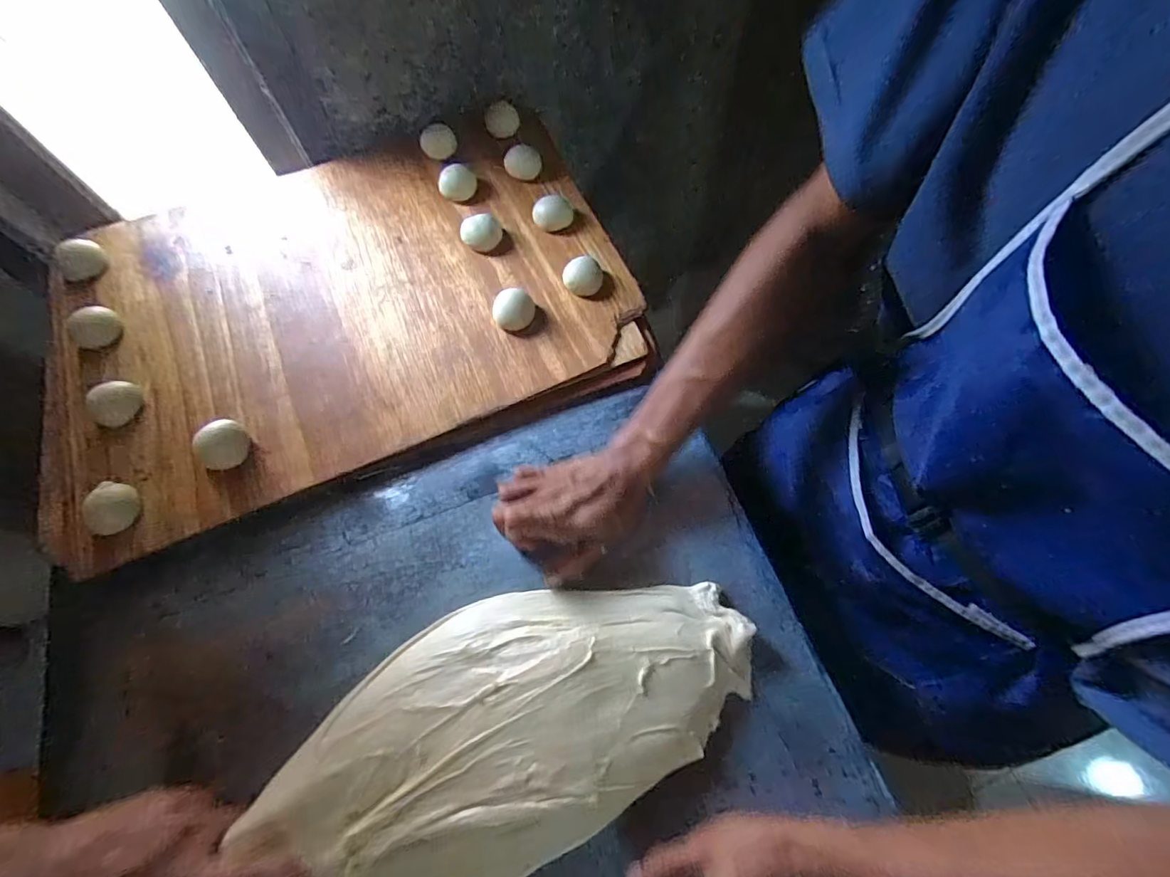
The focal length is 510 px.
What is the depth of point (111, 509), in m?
0.45
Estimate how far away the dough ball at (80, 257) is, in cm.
57.2
